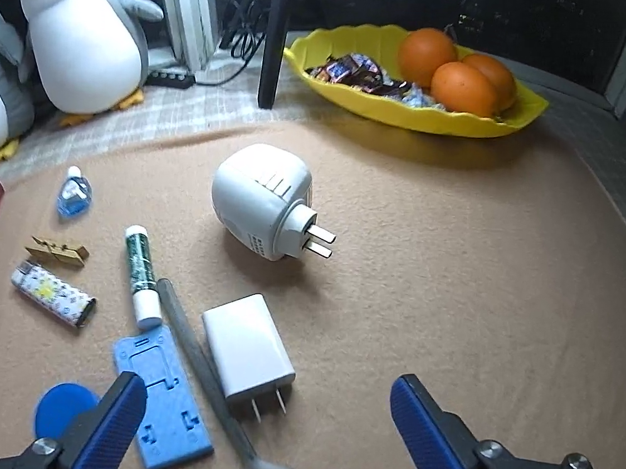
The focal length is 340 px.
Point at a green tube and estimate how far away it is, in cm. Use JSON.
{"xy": [141, 275], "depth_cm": 19.7}
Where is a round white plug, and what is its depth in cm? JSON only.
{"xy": [265, 202], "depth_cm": 17.8}
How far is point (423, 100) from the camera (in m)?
0.269
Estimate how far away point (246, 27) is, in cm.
28.7
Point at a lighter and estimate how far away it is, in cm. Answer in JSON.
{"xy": [53, 295], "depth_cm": 19.7}
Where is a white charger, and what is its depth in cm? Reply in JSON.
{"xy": [249, 347], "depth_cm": 16.6}
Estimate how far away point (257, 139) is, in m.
0.279
